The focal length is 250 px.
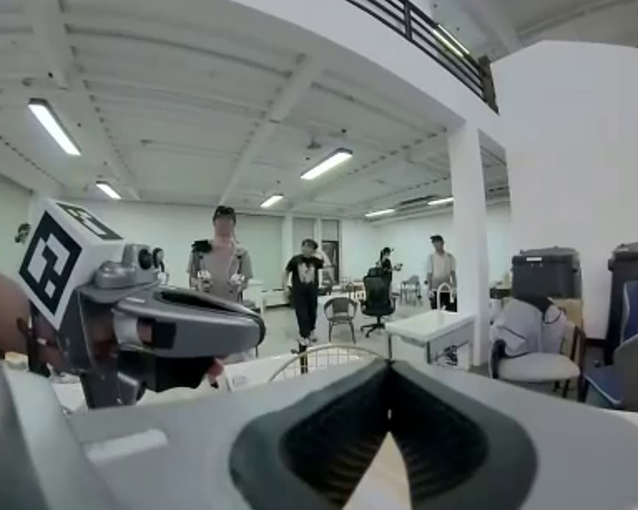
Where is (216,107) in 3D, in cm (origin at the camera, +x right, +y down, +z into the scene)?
(-110.2, -145.5, 233.8)

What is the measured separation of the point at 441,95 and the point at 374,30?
0.797 m

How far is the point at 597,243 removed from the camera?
1.465 m

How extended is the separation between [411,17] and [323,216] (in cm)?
441.4

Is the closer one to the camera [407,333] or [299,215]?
[407,333]

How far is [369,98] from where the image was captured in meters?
2.175

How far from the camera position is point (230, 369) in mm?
1319

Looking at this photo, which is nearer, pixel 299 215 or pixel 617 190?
pixel 617 190

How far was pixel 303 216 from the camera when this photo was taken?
583.4 centimetres

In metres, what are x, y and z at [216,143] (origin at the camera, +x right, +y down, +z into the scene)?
(-1.423, -1.451, 3.229)

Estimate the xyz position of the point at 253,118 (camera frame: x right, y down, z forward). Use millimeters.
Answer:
(-776, -1464, 2592)

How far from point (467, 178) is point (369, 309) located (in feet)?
9.667

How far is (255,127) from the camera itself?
2813 mm

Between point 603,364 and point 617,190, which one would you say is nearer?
point 603,364

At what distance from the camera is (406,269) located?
559.4cm

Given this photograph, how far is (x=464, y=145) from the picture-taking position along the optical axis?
1985 mm

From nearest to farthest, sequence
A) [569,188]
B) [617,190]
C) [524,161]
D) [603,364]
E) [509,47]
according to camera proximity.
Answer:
[603,364] → [617,190] → [569,188] → [524,161] → [509,47]

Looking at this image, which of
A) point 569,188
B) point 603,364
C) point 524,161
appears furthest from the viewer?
point 524,161

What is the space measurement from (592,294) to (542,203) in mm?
1131

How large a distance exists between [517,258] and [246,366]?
7.266ft

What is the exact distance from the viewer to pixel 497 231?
4.560 m

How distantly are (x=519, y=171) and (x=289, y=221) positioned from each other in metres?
4.595

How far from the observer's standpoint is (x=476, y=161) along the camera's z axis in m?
1.971
